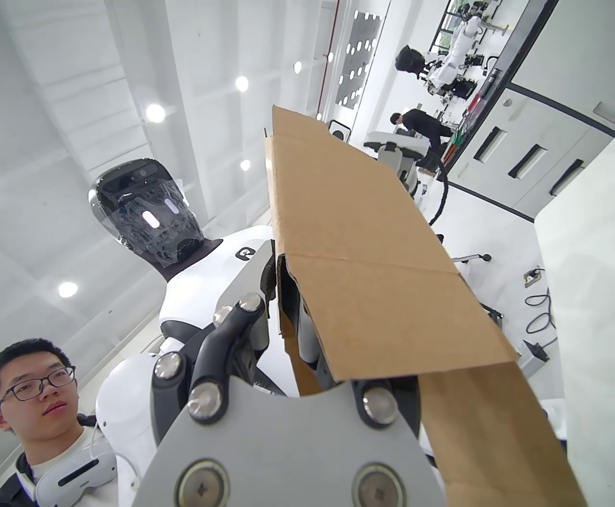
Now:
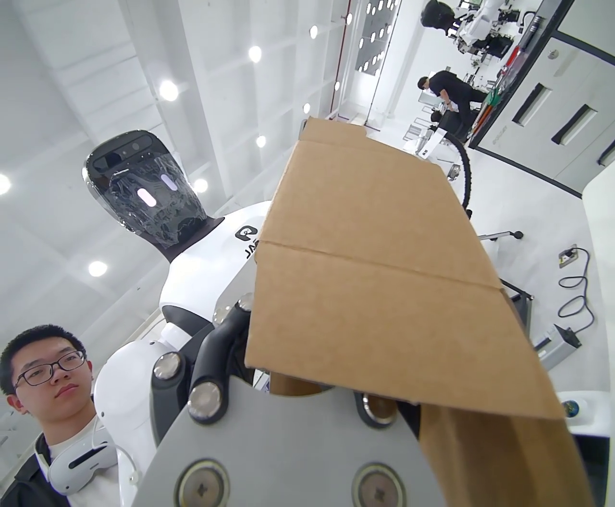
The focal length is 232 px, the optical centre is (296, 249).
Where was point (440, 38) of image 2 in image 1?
[412, 80]
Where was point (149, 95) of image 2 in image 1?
[135, 116]
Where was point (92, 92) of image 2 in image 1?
[77, 111]
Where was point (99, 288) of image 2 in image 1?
[67, 311]
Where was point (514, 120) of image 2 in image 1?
[475, 157]
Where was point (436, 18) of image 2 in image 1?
[409, 63]
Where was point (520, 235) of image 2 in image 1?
[488, 258]
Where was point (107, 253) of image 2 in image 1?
[80, 273]
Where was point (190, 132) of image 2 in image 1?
[175, 153]
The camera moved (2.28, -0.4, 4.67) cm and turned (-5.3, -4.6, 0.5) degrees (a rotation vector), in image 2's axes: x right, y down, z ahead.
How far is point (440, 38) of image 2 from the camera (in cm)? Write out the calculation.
In image 1: (412, 80)
Lens distortion: too large to triangulate
Depth ≈ 518.3 cm
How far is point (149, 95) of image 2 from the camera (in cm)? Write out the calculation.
In image 1: (135, 116)
Lens distortion: too large to triangulate
Depth ≈ 366.7 cm
